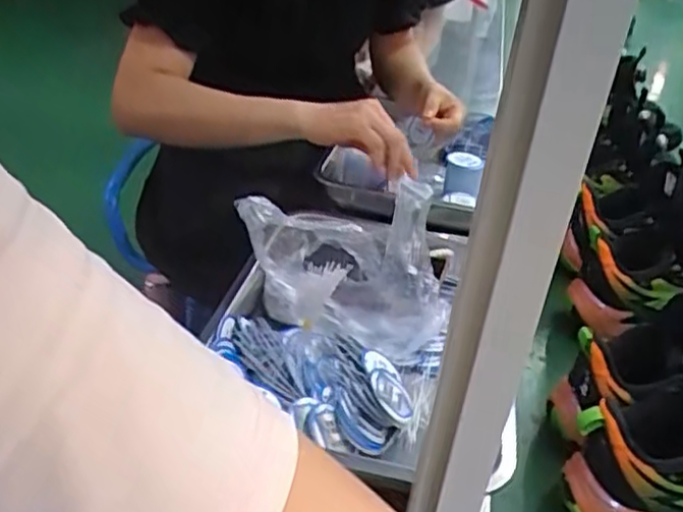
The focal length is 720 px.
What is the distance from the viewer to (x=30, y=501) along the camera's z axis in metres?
0.192

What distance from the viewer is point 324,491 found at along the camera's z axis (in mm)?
241

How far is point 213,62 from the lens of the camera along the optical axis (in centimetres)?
89.0

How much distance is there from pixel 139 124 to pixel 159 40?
12.3 centimetres

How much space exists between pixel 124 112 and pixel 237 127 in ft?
0.549

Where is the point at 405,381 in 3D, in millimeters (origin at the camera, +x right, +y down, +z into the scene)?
(56, 110, 629)

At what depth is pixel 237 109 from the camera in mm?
867

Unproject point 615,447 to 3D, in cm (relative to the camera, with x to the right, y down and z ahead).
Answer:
(19.6, 13.7, 50.9)

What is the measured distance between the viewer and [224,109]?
2.873 feet

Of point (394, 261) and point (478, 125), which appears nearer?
point (394, 261)

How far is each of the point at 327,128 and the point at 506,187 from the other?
52.1 centimetres

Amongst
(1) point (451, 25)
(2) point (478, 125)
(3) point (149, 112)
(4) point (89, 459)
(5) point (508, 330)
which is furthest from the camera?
(1) point (451, 25)

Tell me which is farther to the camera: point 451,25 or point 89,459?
point 451,25

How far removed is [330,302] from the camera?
63.2 centimetres

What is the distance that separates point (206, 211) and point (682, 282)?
69.7cm

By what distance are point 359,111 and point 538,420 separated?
0.390m

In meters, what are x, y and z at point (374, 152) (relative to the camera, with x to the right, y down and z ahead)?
(0.038, -0.122, 0.844)

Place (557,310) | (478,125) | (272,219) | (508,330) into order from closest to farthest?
(508,330) < (272,219) < (557,310) < (478,125)

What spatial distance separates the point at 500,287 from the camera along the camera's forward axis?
0.438m

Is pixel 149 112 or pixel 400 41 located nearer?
pixel 149 112

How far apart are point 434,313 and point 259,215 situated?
0.178 m

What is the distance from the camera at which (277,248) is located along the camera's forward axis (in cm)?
70.4

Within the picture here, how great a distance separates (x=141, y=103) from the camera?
3.001 feet
